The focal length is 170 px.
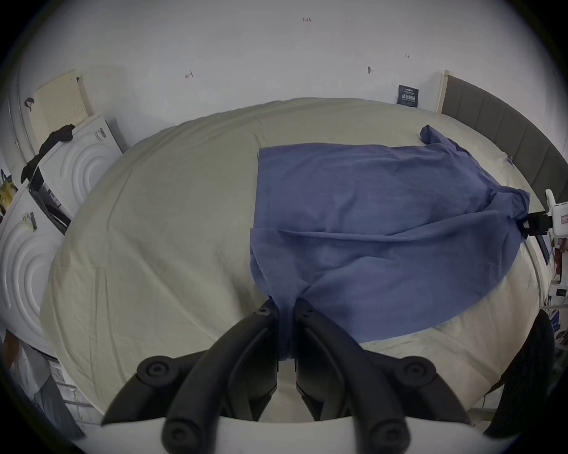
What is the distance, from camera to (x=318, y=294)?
0.504ft

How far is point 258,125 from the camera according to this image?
18.75 inches

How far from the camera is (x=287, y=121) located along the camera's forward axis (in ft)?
1.56

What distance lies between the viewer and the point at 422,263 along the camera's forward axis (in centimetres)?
16.7

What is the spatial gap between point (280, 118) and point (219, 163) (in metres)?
0.29

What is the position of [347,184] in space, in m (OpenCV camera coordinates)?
(0.100, -0.068, 0.258)

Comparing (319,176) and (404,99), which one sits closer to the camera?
(319,176)

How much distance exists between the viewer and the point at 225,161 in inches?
13.93

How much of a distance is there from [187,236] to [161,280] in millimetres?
76

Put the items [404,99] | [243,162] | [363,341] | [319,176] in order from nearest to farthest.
[363,341], [319,176], [243,162], [404,99]

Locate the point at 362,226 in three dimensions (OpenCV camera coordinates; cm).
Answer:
(10.0, 0.0, 20.6)

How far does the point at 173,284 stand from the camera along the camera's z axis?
0.631 ft

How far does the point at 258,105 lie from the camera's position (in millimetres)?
682

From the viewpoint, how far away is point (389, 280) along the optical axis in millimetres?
158

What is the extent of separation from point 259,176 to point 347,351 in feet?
0.94

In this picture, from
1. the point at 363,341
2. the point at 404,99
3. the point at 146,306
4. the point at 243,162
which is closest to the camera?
the point at 363,341

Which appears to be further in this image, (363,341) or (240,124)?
(240,124)

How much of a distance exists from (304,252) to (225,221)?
0.419 feet

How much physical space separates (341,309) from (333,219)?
113mm

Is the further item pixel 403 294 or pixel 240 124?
pixel 240 124

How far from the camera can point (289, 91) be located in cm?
74.7

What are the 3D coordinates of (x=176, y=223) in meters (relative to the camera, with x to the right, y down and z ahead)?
(-0.179, -0.006, 0.256)

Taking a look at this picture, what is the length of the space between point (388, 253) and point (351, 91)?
1.01 meters
